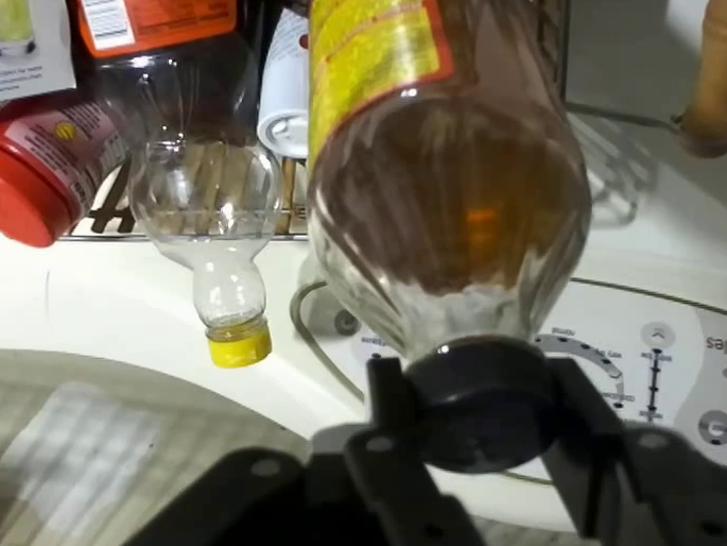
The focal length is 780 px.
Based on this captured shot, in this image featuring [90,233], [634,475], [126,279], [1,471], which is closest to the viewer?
[634,475]

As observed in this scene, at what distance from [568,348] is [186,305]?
0.258 meters

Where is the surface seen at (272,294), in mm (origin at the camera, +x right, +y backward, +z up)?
(-60, -506, -14)

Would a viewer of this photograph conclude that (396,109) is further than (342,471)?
Yes

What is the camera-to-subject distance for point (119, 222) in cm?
45.2

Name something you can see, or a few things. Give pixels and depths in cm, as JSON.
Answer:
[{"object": "yellow-capped bottle", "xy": [212, 223], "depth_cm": 39.9}, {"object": "red-lidded jar", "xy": [21, 175], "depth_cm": 36.7}]

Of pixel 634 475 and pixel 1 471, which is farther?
pixel 1 471

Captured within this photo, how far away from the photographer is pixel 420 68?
0.189 meters

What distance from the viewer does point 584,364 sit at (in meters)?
0.503

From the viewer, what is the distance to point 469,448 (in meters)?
0.155

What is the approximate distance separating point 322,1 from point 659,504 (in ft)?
0.586

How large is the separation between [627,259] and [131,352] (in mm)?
362

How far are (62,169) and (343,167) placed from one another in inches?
9.44

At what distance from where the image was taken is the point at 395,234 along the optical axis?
0.580 ft

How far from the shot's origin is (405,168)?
0.180m

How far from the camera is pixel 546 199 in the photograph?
0.178 metres

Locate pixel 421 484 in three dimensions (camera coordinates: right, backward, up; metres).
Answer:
(0.008, -0.108, -0.030)

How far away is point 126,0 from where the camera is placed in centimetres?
34.3
